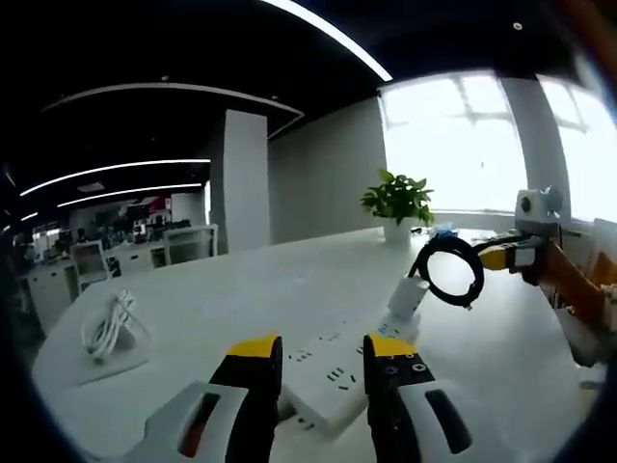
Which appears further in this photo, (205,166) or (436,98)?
(205,166)

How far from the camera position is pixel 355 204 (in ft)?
8.71

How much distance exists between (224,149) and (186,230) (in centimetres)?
162.7

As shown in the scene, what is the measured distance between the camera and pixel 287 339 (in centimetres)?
24.7

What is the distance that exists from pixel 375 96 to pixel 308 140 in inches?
52.58

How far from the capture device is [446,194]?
185.5cm

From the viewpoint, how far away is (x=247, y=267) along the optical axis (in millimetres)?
641

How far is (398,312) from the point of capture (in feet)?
0.73

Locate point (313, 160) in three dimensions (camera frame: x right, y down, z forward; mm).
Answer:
(-48, -1252, 3031)

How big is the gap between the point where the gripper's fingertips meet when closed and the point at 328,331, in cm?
9.5

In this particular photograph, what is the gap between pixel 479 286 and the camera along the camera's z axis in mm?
152

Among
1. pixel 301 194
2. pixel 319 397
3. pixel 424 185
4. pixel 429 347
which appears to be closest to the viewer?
pixel 319 397

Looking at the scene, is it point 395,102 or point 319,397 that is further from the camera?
point 395,102

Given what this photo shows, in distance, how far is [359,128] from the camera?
2.41m

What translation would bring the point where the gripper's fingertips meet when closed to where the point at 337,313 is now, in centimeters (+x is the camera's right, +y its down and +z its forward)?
(3.7, 6.9, 18.8)

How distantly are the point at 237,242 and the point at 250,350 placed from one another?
2.76 m

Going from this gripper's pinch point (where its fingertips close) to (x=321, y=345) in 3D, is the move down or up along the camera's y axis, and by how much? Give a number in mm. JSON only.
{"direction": "down", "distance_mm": 53}

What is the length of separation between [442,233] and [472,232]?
50.2cm

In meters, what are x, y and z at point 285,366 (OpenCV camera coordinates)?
(-0.027, 0.111, 0.153)

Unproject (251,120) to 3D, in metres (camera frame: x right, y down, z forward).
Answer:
(-0.986, -1.799, 2.548)

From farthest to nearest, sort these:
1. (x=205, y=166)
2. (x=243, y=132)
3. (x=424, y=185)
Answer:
(x=205, y=166)
(x=243, y=132)
(x=424, y=185)

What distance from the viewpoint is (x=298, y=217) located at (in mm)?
3456

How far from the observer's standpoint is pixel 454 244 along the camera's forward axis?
17.7cm

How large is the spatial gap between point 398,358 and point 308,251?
787 millimetres

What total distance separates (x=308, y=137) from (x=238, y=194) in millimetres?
1485

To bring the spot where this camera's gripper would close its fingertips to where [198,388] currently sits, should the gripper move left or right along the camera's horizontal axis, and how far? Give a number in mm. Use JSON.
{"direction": "left", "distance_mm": 39}

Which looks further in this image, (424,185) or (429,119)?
(429,119)
